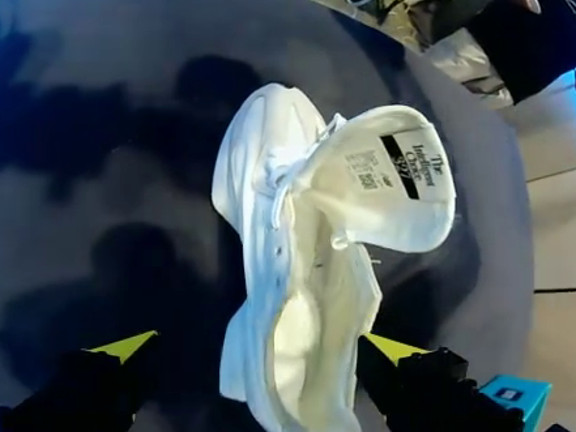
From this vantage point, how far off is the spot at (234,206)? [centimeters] The spot at (234,206) is at a depth of 20.7 centimeters.
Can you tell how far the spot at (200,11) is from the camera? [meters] Looking through the camera, the spot at (200,11) is about 0.265 meters away.
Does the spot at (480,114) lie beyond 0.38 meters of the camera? Yes.
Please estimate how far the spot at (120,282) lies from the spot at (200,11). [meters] Measured point to point, the spot at (120,282) and the spot at (200,11) are 0.325 meters apart.
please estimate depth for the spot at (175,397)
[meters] From the viewpoint of this photo, the spot at (175,397) is 0.187 meters away.
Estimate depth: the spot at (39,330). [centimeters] The depth of the spot at (39,330) is 14.9 centimeters.
